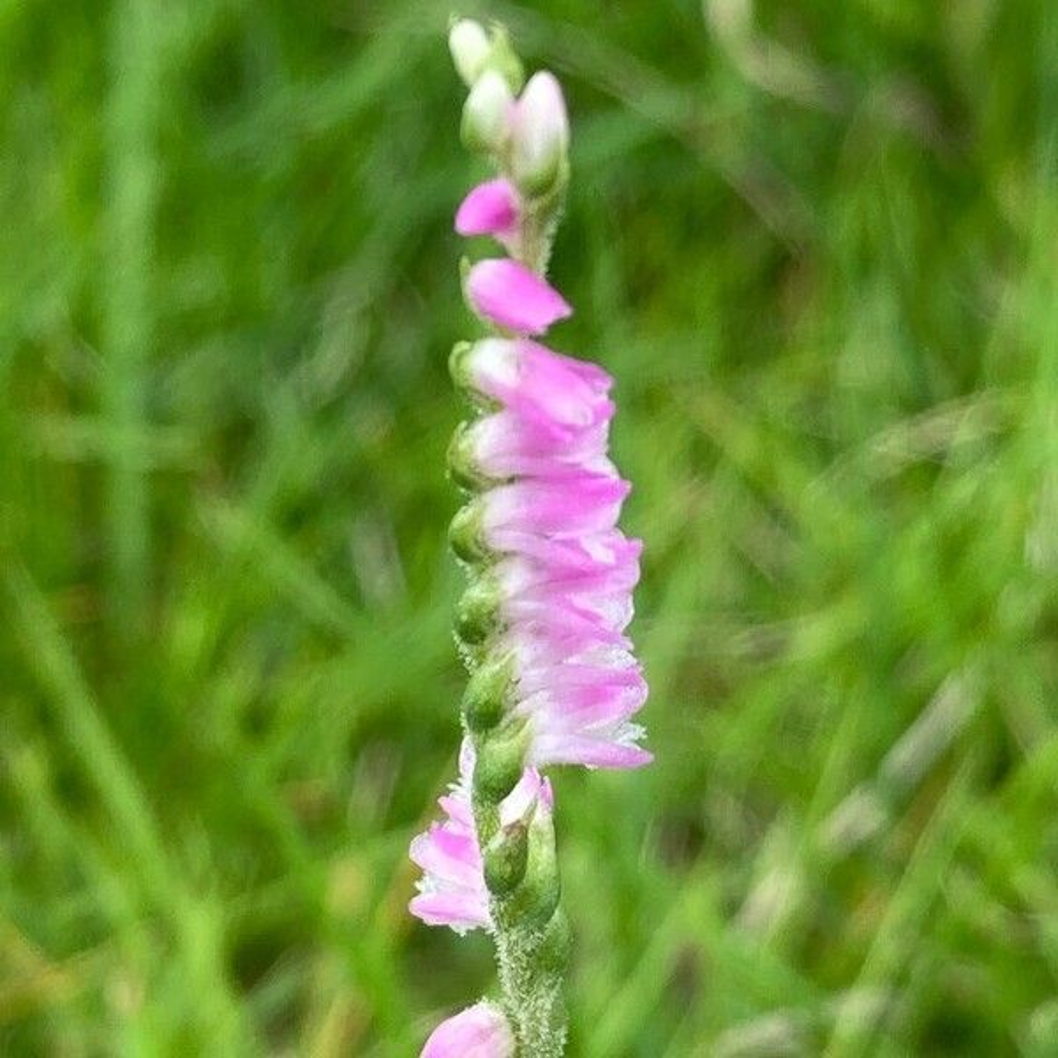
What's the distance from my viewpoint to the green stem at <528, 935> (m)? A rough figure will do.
Looks like 0.14 m.
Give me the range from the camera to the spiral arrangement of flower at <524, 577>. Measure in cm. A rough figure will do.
14 cm.
